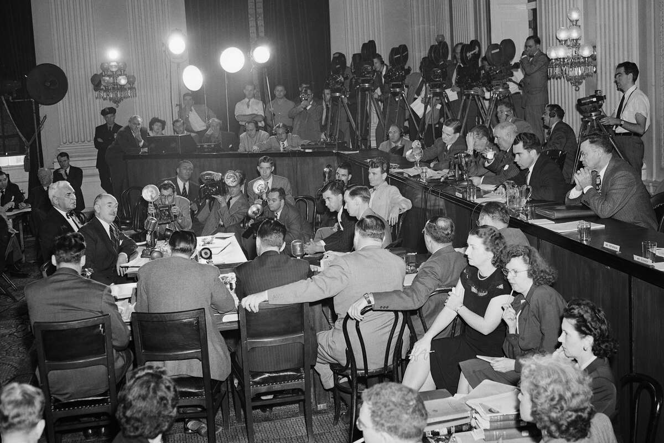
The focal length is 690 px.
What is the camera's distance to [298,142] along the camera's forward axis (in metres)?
10.2

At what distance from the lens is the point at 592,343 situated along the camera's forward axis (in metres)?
2.64

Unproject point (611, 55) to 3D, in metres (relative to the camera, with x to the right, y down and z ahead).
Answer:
(3.07, -1.82, 7.59)

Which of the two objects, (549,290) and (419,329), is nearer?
(549,290)

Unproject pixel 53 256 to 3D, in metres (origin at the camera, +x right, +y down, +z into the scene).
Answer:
(-1.45, 0.18, 3.61)

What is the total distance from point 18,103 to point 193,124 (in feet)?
9.21

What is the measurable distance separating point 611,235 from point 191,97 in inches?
358

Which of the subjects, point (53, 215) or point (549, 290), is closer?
point (549, 290)

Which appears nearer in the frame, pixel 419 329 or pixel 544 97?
pixel 419 329

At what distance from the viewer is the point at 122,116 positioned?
12.4m

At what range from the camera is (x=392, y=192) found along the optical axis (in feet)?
20.3

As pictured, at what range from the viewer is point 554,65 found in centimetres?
806

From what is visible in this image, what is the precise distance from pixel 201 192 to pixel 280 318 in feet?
15.9

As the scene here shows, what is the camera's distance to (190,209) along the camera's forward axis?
7.07m

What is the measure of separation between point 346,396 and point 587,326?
6.14 ft

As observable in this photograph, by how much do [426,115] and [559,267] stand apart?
19.6 ft

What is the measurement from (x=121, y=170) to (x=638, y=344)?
8.32 m

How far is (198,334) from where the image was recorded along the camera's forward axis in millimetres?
3355

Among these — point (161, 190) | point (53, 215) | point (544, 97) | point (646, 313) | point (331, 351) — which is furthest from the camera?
point (544, 97)

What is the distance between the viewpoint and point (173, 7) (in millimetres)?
12695

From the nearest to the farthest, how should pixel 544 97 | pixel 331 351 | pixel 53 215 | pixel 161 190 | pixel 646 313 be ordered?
pixel 646 313 → pixel 331 351 → pixel 53 215 → pixel 161 190 → pixel 544 97

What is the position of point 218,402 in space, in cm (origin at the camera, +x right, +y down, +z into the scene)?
(-60, 95, 365)

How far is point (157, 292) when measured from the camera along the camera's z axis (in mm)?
3520
